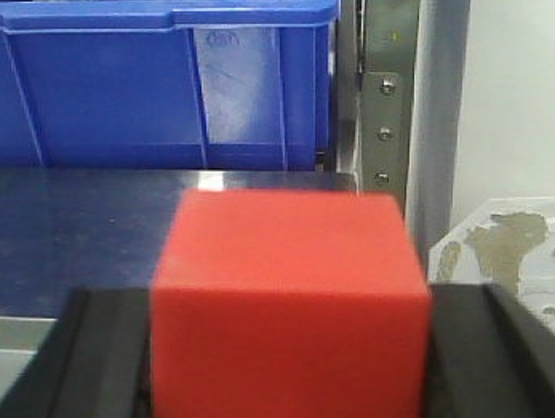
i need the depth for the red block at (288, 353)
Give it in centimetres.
9.2 cm
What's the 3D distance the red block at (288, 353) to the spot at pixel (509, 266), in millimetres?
824 mm
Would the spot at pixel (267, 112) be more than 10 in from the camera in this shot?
yes
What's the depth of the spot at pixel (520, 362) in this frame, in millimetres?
95 mm
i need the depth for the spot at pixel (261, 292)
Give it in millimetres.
88 mm
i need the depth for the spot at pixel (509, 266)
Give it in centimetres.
87.4 cm
